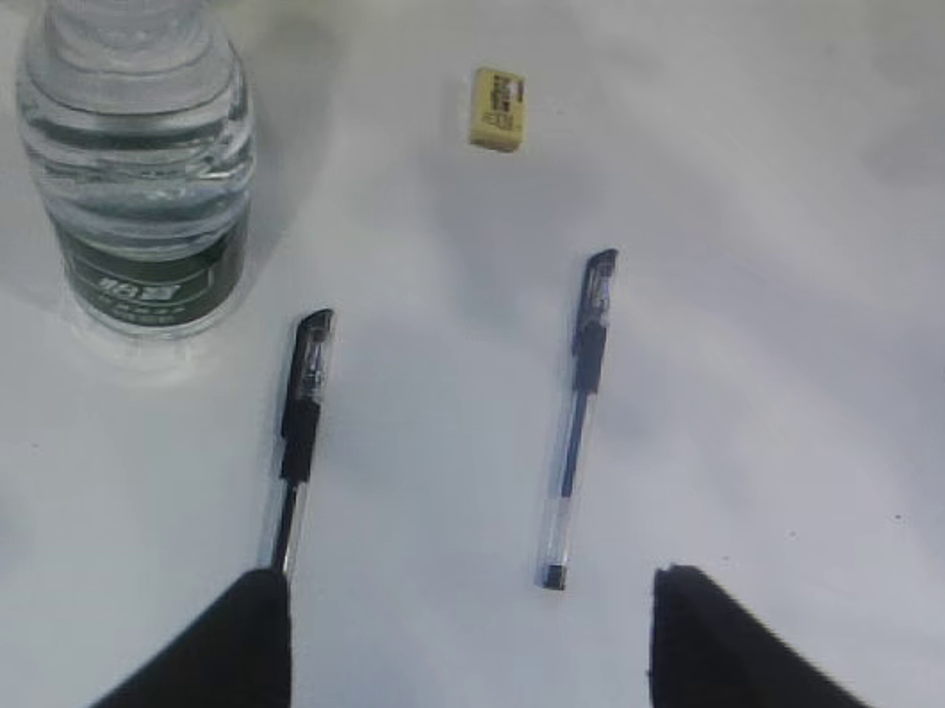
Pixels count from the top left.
**Question:** The bottle — how far ahead of the fingertips along the approach axis? Use centimeters.
**Answer:** 10.9

**Question:** In the gripper's frame, what is the left/right and up/down move toward the yellow eraser? Use centimeters.
**Answer:** 1.3 right and 6.1 up

**Question:** Looking through the gripper camera, what's the vertical distance between the gripper's aim line and the bottle? Use centimeters.
**Answer:** 6.4 up

**Question:** Determine the axial distance between the fingertips and the pen at (589, 339). Use centimeters.
**Answer:** 25.4

